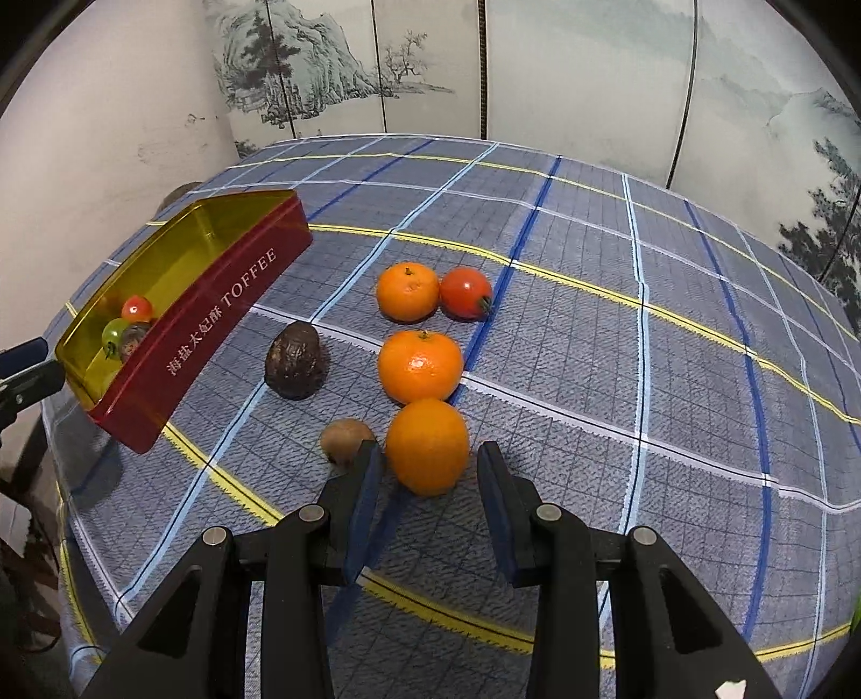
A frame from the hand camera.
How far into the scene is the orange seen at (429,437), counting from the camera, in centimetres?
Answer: Approx. 12.2 cm.
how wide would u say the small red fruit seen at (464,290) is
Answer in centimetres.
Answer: Approx. 3.0 cm.
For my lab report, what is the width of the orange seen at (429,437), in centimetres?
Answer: Approx. 3.4 cm.
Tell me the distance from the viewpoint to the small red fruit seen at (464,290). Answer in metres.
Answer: Approx. 0.184 m.
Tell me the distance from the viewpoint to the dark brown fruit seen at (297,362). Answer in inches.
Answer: Approx. 6.1 in.
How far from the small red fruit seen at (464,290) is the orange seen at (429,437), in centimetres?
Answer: Approx. 9.6 cm.
